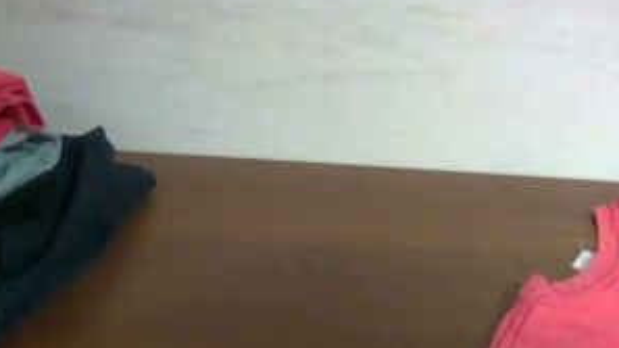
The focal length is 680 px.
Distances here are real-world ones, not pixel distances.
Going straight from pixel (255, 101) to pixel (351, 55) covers 93 mm.
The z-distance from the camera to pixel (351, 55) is 600 mm.
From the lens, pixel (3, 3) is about 568 mm away.
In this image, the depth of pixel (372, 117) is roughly 624 mm.
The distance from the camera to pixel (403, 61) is 605 mm.
